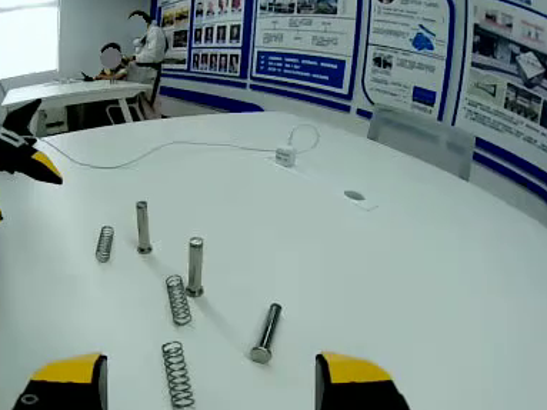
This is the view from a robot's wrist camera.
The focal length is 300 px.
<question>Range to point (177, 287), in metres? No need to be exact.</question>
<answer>0.26</answer>
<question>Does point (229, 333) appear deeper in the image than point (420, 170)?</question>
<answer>No.</answer>
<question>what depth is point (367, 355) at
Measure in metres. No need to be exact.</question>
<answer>0.23</answer>
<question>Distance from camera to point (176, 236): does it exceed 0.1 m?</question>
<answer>Yes.</answer>
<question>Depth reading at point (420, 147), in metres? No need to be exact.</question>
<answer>1.01</answer>
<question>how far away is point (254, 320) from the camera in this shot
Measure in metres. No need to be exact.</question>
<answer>0.25</answer>
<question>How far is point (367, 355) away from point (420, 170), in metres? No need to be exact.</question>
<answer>0.74</answer>
